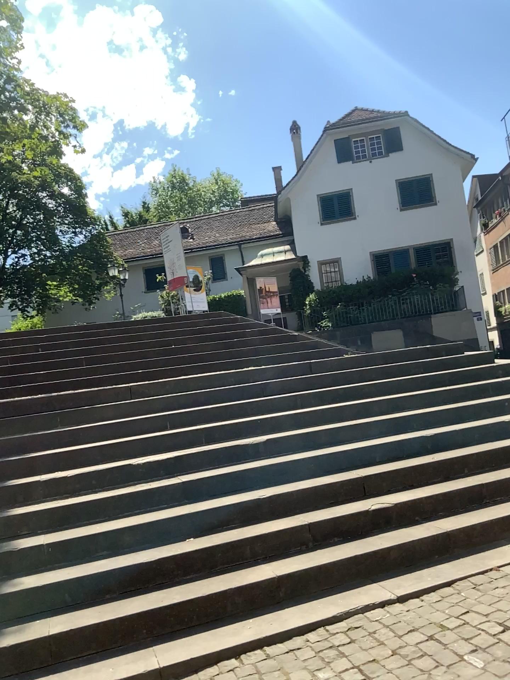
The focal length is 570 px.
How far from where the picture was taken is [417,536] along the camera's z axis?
3.66 m

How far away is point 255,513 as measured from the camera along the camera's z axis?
3.86m

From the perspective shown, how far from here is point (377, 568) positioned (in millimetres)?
3365

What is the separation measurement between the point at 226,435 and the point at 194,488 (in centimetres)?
89

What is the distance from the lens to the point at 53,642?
279cm

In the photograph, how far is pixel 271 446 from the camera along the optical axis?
4801 millimetres

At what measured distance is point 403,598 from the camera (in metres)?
3.03

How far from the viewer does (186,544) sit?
138 inches

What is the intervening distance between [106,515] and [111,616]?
2.98ft

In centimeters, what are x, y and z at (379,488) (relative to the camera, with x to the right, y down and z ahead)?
(91, 111, 417)

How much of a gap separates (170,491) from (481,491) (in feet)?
7.54

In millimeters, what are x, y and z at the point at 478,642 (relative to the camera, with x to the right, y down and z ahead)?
(989, 1357, 2521)

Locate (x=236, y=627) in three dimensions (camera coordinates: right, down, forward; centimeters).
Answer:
(-10, 148, 290)

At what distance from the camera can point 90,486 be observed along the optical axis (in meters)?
4.13

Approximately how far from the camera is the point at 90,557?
3.40 m
